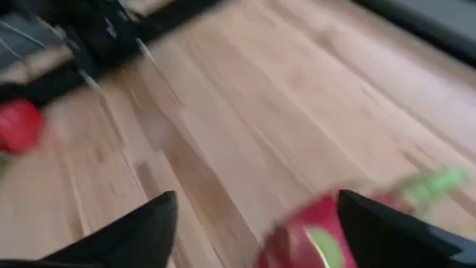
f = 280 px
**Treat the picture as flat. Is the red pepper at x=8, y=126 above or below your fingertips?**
above

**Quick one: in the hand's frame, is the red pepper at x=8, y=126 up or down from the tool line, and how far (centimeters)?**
4.6 cm down

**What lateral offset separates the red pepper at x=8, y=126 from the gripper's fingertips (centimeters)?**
33.7 cm left

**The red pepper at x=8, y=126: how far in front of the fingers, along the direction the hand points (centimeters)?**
approximately 28.5 cm

